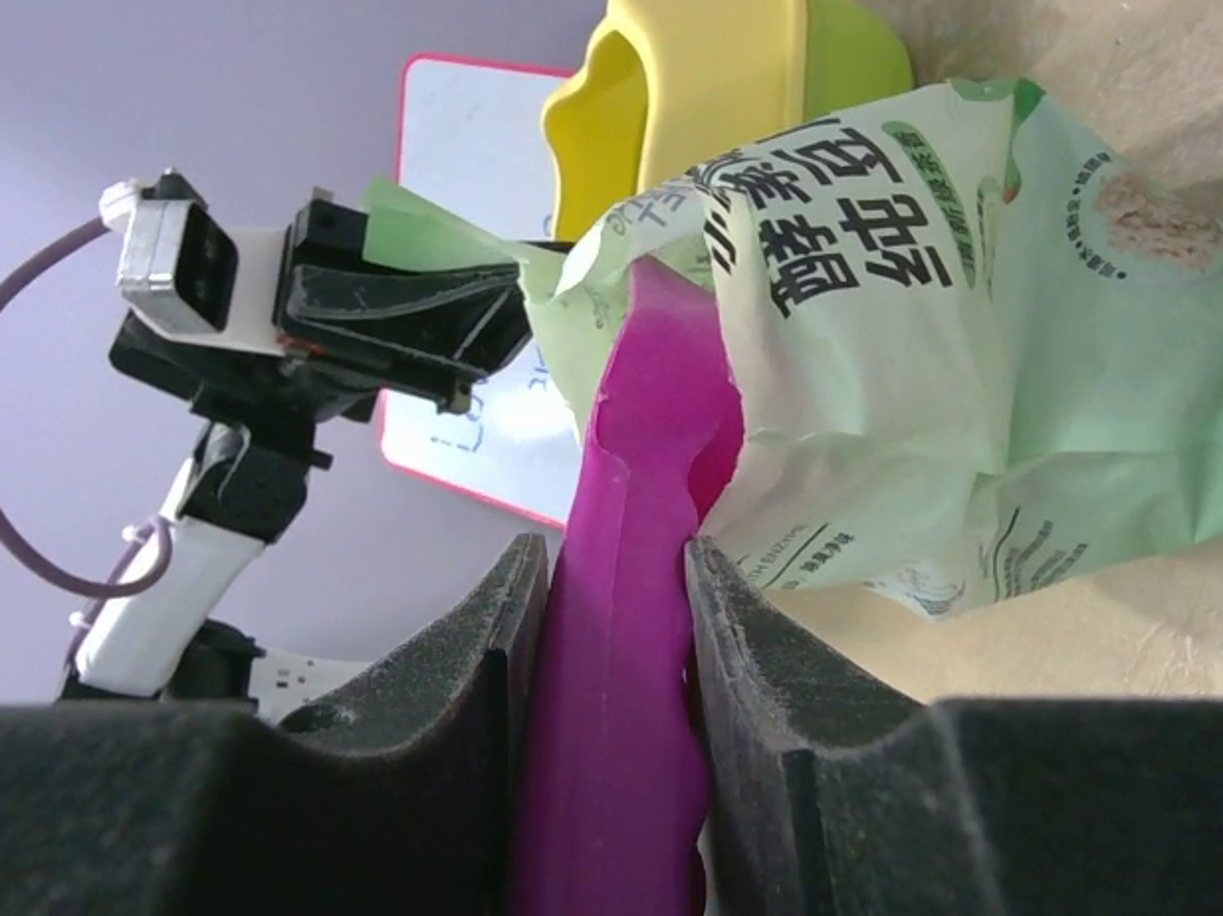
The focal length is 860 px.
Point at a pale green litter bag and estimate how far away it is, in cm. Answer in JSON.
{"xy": [1061, 385], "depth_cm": 23.2}
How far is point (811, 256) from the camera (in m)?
0.203
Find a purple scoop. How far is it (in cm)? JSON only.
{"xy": [611, 807], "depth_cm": 9.5}
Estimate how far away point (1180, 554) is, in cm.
29.7
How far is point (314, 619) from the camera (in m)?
0.980
